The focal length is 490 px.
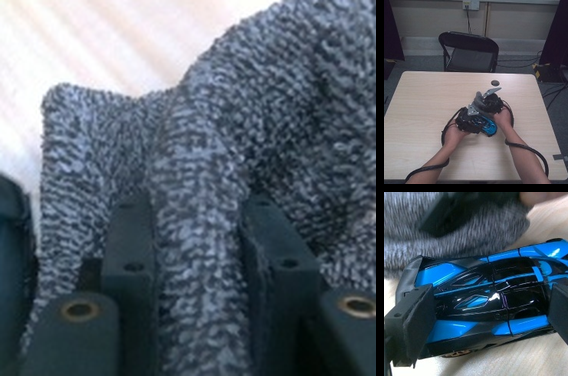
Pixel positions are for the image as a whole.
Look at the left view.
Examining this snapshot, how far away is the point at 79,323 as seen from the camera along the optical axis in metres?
0.062

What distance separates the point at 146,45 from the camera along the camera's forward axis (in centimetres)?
17.8

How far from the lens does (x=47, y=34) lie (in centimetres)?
17.6

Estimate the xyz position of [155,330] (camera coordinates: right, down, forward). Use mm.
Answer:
(-5, 21, 72)

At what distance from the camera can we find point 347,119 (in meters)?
0.093

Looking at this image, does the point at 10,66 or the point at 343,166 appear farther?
the point at 10,66

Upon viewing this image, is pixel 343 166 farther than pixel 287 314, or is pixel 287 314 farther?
pixel 343 166

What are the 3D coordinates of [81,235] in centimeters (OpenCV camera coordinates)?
(-2.1, 0.9, 9.3)

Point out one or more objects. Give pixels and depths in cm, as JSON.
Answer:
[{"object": "grey cloth", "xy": [301, 146], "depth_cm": 9.7}]

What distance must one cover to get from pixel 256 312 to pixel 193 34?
0.432ft

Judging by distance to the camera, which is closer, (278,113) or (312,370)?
(312,370)

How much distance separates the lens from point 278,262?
2.89 inches

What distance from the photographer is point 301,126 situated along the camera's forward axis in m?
0.095

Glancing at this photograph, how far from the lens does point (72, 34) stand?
17.7 centimetres

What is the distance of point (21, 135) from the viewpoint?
154 millimetres

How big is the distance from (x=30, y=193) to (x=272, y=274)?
0.095 meters

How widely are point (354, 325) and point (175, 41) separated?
0.139m

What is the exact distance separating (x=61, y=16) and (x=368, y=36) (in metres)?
0.126
